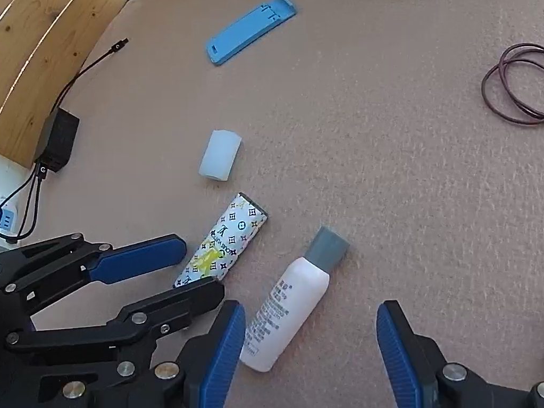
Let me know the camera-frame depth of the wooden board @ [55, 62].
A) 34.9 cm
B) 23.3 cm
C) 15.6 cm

A)

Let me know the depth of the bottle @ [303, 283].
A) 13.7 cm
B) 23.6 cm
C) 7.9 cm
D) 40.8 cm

A)

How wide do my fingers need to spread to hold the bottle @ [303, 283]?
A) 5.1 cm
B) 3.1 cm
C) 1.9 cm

C)

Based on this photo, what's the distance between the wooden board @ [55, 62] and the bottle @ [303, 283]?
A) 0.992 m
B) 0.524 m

B)

